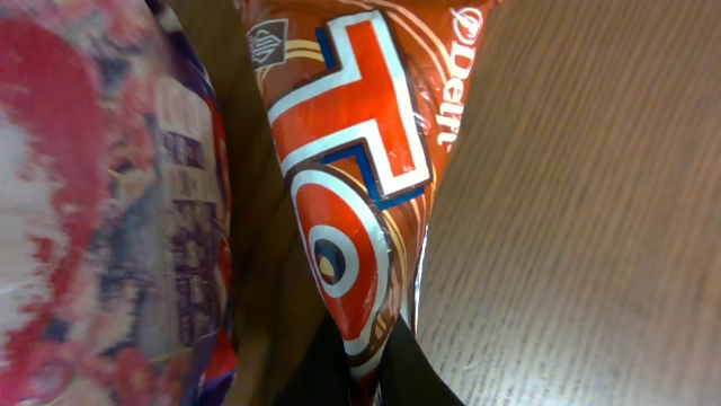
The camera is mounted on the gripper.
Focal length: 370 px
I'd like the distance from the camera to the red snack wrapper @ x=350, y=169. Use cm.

About 7.1 cm.

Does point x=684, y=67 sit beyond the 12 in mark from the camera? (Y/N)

N

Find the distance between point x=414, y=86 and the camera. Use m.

Somewhere near 0.073 m.

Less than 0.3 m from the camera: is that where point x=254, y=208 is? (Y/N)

Y

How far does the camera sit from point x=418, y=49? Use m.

It's about 0.074 m away.

